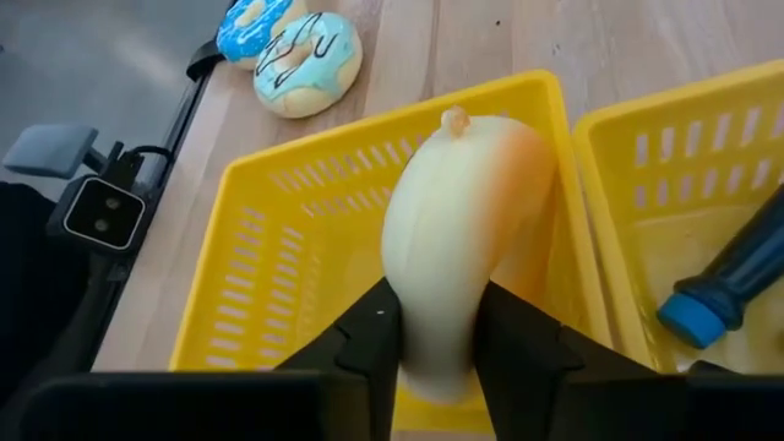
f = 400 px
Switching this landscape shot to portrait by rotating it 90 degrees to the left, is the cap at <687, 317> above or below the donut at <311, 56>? above
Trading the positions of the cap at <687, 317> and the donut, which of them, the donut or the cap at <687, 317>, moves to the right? the donut
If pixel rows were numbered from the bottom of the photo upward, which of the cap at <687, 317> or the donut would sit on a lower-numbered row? the cap
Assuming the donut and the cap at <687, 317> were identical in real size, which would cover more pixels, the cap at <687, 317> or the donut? the cap
